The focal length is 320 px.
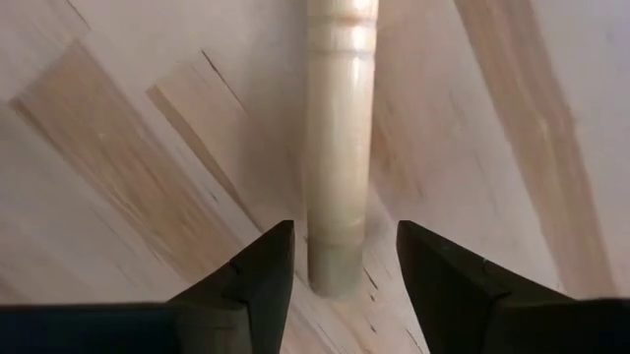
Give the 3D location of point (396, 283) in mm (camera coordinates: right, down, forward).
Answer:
(32, 46, 135)

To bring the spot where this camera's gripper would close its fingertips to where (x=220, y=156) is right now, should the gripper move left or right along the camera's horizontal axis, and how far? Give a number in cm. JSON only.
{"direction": "left", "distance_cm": 4.5}

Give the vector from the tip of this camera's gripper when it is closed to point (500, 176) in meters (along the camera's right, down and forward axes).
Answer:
(0.052, -0.018, 0.000)

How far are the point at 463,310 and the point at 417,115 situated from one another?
5.8 cm

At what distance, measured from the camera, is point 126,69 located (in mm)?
99

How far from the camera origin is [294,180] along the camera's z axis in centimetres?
11.4

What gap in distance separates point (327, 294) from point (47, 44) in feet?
0.382

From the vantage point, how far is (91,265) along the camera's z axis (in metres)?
0.139

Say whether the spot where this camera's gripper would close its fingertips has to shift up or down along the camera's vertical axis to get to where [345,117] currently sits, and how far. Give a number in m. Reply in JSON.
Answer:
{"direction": "up", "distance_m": 0.034}

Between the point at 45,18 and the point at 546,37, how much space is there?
0.145 m

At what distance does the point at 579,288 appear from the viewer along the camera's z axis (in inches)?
5.15

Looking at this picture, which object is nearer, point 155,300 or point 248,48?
point 248,48

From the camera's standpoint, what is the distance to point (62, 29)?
94 mm

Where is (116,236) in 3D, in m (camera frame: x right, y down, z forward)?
(-0.084, 0.025, 0.130)

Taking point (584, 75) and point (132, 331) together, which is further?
point (584, 75)

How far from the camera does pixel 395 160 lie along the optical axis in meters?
0.109

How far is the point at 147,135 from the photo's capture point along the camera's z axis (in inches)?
4.28

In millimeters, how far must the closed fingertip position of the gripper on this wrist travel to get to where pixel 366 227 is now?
15

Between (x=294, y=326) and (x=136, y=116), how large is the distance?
0.114m

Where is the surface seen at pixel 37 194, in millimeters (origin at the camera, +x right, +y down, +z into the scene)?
(-110, 7, 122)

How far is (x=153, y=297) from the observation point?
14.6cm

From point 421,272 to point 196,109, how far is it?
3.35 inches

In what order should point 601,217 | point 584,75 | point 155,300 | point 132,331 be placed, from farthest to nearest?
1. point 155,300
2. point 601,217
3. point 584,75
4. point 132,331

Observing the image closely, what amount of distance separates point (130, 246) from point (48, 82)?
0.068 m

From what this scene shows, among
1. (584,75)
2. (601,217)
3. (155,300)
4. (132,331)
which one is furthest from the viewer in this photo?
(155,300)

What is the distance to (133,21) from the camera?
0.302 feet
